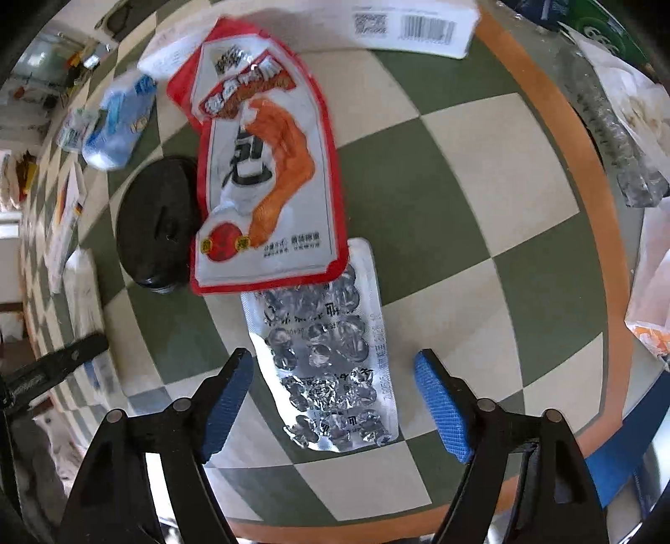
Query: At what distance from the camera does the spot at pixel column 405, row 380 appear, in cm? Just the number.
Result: 11.7
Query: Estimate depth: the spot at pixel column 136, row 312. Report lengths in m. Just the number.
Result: 0.143
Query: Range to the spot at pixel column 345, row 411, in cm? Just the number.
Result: 11.3
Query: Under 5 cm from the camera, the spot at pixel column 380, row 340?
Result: No
